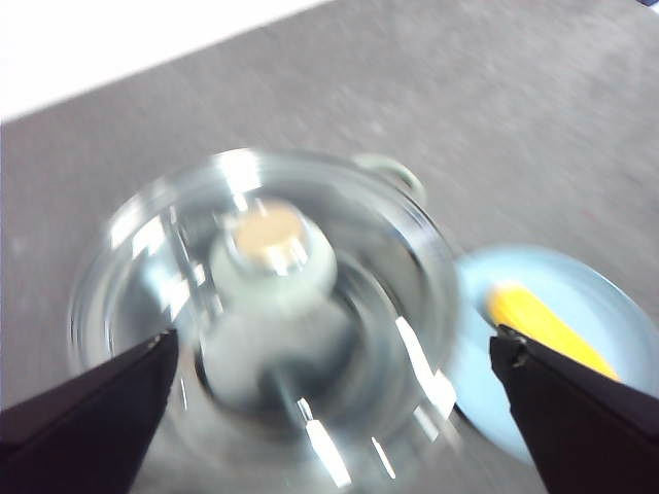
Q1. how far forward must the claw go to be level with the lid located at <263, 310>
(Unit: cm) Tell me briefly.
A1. 13.0cm more.

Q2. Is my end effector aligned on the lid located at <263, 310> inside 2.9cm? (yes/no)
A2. no

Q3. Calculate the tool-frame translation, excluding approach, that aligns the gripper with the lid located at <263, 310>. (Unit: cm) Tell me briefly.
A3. It's 4.3cm left and 5.9cm down.

